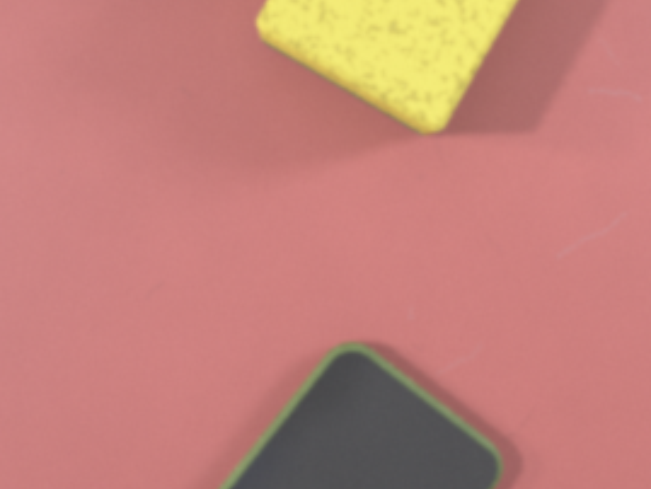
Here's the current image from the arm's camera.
[request] What's the distance from my viewpoint to point column 129, row 260? No need to be exact. Use a full sentence.
[reply] The scene depth at point column 129, row 260 is 35 cm.
[request] Measure how far point column 277, row 412 and point column 422, row 78 are from each other. No need to be exact. Use a full sentence.
[reply] A straight line from point column 277, row 412 to point column 422, row 78 would be 12 cm long.
[request] In this picture, how far from the camera is point column 436, row 386? No need to be exact. Use a full sentence.
[reply] Relative to the camera, point column 436, row 386 sits at a depth of 36 cm.
[request] depth from camera for point column 444, row 257
No need to be exact. Use a full sentence.
[reply] The photo places point column 444, row 257 at a depth of 35 cm.
[request] Now find how far point column 129, row 260 is from point column 550, row 374. No need to be exact. Use a full sentence.
[reply] The Euclidean distance from point column 550, row 374 to point column 129, row 260 measures 14 cm.
[request] is the camera less than 20 cm away from point column 550, row 374
[reply] no
